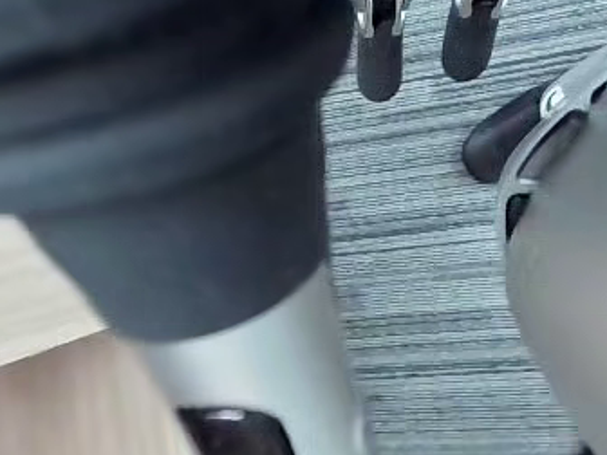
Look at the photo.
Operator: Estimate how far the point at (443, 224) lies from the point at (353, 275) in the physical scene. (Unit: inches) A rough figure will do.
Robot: Looks like 4 inches.
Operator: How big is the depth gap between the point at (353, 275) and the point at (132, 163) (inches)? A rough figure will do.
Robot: 22 inches.
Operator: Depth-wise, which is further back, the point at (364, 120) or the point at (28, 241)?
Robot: The farther one is the point at (364, 120).
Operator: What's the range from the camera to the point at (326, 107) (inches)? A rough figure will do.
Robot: I'd say 24 inches.
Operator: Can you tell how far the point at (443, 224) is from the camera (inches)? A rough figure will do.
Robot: 23 inches from the camera.
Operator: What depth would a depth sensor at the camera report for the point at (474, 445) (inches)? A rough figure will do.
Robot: The depth is 23 inches.
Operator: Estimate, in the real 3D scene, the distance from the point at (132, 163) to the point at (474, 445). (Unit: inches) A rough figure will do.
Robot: Roughly 24 inches.
